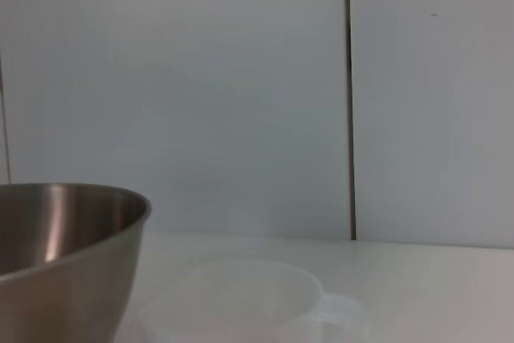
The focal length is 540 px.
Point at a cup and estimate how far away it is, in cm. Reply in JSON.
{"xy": [229, 300], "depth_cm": 40.6}
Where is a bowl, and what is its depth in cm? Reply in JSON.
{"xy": [69, 235], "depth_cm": 36.1}
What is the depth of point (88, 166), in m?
0.596
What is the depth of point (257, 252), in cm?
51.4
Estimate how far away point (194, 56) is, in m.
0.542
